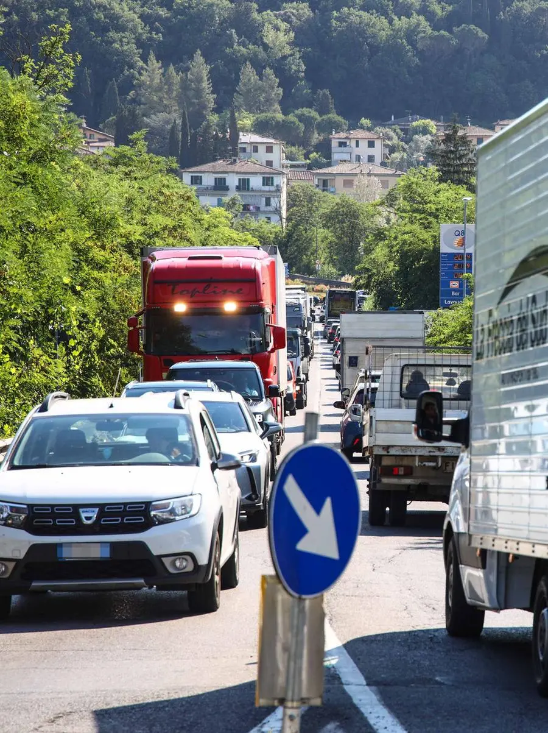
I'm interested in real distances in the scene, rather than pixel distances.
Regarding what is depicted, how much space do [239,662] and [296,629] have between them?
2.88 m

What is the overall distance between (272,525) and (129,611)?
5278mm

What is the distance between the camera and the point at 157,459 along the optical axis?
1111cm

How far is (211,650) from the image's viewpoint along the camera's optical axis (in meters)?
9.06

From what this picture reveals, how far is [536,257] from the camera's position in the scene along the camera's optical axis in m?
7.40

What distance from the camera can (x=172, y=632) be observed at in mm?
9766

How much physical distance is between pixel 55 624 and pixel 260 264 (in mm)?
16681

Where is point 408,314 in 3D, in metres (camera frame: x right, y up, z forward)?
(3.86, 1.48, 42.31)

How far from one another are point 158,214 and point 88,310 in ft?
86.5

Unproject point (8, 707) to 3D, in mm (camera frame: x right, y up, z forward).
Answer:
(-1331, -1712, 7422)

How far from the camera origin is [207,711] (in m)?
7.38

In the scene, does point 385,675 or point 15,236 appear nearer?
point 385,675

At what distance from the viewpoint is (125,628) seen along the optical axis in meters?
9.98

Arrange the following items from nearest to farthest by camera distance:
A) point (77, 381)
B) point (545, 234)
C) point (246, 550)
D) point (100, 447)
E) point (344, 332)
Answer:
point (545, 234) < point (100, 447) < point (246, 550) < point (77, 381) < point (344, 332)

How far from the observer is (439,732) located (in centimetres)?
691

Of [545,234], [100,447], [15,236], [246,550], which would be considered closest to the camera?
[545,234]

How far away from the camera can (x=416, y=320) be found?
42.4m

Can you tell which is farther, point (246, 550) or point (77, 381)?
point (77, 381)

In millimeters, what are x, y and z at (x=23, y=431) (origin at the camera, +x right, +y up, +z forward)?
(-1922, -495, 11344)

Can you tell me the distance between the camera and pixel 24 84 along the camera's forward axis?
1319 inches

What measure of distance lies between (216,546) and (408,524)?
8230 mm

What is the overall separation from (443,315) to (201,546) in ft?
137
